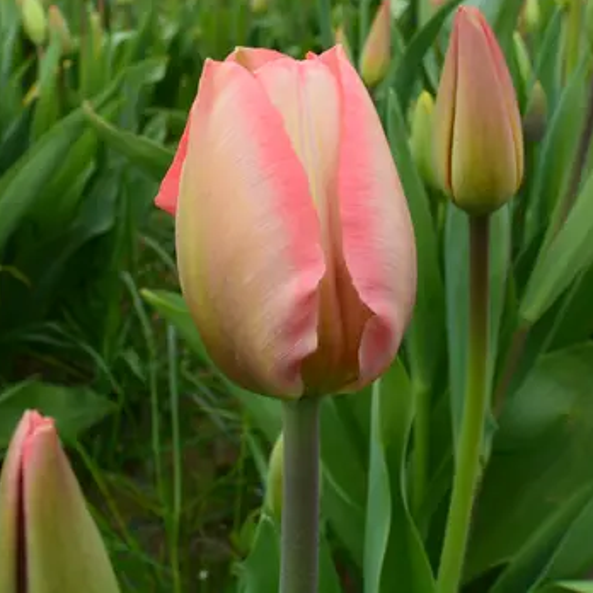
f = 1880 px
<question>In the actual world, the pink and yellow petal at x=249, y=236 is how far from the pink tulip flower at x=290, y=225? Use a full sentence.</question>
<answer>distance from the pink and yellow petal at x=249, y=236 to the pink tulip flower at x=290, y=225 is roughly 0.3 inches</answer>
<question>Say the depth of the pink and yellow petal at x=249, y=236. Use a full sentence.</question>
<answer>The estimated depth of the pink and yellow petal at x=249, y=236 from the camera is 13.5 inches.</answer>
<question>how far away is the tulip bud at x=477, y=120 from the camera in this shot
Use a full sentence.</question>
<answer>The distance between the camera and the tulip bud at x=477, y=120 comes out to 16.8 inches.</answer>
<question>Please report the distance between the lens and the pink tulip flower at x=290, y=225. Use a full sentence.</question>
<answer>The estimated depth of the pink tulip flower at x=290, y=225 from the camera is 13.5 inches.</answer>
